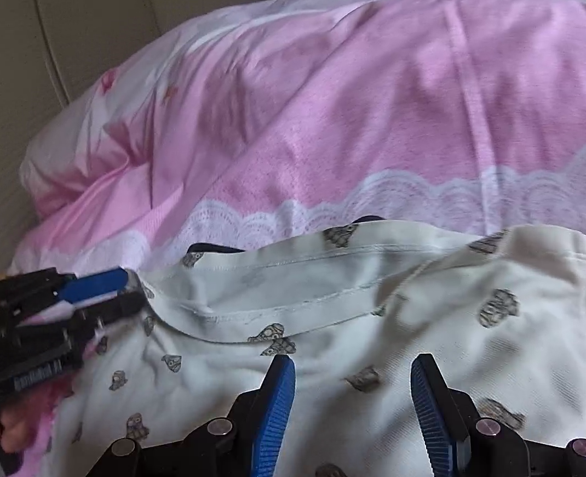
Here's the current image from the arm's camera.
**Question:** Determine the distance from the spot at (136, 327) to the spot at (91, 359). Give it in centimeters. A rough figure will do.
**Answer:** 6

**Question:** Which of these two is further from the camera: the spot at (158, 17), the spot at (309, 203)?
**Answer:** spot at (158, 17)

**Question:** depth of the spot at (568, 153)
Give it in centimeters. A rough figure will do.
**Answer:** 15

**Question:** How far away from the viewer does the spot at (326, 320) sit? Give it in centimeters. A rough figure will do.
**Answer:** 17

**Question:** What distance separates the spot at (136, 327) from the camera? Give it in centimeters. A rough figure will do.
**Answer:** 26

